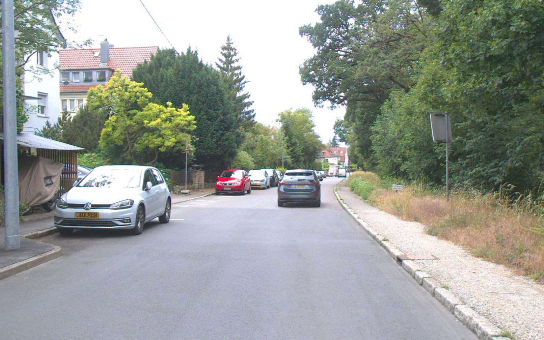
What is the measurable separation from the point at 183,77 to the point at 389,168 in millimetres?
15876

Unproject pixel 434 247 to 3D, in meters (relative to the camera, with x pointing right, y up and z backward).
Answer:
(2.95, -1.34, -9.82)

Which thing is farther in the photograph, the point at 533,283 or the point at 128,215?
the point at 128,215

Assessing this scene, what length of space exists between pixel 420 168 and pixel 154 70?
793 inches

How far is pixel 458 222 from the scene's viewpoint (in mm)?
11531

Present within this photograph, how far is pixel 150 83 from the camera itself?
35732mm

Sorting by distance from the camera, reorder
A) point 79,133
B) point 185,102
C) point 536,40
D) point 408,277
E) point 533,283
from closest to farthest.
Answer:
point 533,283, point 408,277, point 536,40, point 79,133, point 185,102

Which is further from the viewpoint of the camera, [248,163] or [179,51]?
[248,163]

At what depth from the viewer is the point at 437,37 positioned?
16.3 m

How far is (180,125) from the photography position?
96.5 feet

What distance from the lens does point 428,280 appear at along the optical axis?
23.6ft

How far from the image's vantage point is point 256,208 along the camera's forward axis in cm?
2061

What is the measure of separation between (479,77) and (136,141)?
67.2 ft

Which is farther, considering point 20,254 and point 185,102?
point 185,102

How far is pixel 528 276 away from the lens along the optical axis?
7253 mm

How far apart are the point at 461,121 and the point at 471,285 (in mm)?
14795

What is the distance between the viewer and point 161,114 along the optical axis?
2917 centimetres

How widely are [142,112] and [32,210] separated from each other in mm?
21913

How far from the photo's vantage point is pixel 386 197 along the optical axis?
20.8 metres

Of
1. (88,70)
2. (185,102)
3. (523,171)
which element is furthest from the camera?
(88,70)

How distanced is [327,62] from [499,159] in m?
34.3

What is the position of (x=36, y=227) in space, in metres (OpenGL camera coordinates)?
(-5.35, -1.26, -12.61)

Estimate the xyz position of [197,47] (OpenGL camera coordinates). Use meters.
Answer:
(-4.92, 7.72, -36.08)
